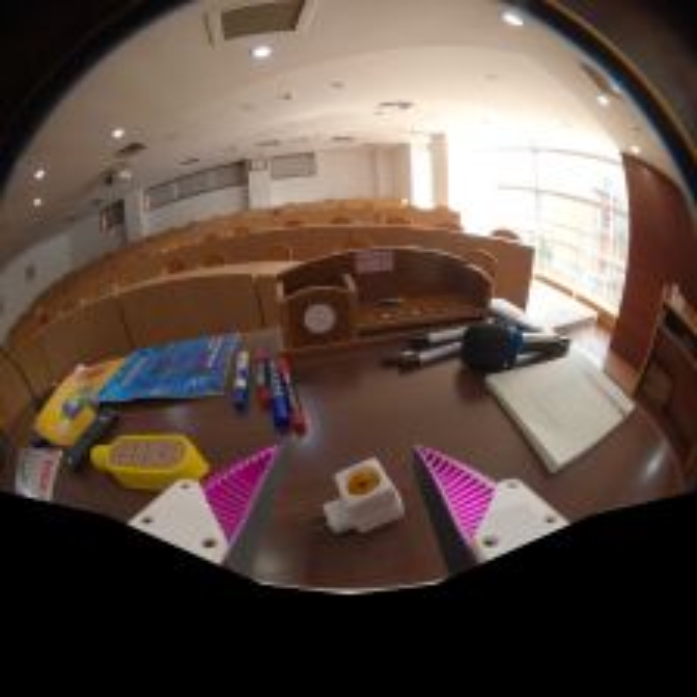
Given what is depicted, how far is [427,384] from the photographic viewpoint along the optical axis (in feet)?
1.21

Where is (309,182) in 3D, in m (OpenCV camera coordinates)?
(-1.012, -4.257, 6.038)

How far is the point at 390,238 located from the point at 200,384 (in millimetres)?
2479

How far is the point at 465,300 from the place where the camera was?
541 mm

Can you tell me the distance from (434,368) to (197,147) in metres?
5.06

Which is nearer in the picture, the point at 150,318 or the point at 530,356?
the point at 530,356

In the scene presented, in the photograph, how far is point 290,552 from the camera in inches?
6.96

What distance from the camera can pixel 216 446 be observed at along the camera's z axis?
282mm

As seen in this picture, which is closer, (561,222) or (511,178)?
(561,222)

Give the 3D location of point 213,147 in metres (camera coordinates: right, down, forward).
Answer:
(-2.428, -3.568, 3.365)

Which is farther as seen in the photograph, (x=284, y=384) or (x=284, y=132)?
(x=284, y=132)

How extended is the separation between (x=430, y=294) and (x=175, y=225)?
7592 mm

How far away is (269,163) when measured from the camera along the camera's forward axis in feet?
17.95

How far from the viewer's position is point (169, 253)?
2850 millimetres

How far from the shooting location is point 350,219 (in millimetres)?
3441

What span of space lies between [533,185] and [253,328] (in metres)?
4.87

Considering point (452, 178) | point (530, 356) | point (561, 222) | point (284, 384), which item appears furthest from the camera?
point (452, 178)

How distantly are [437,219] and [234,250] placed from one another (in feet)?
8.87

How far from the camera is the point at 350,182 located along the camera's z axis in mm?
6247

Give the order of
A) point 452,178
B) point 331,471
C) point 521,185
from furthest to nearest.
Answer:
point 452,178
point 521,185
point 331,471

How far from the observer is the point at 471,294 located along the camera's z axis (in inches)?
20.93

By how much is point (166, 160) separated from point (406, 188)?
17.675 feet

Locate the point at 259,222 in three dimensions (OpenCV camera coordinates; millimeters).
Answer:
(-1397, -1959, 3796)
